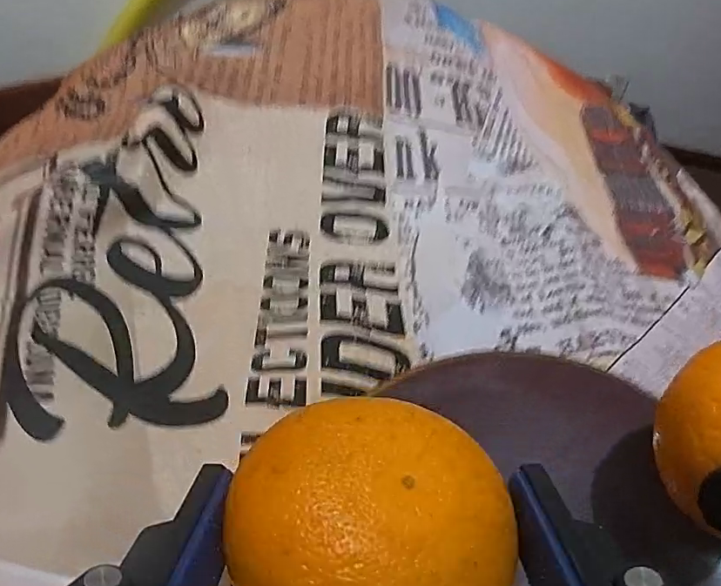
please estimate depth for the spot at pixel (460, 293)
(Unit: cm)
27.3

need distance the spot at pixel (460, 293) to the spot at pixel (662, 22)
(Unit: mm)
1662

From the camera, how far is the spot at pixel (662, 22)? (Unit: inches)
53.4

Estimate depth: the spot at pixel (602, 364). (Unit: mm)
232

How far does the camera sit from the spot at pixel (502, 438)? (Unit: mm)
185

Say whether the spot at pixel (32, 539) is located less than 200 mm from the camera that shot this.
Yes.

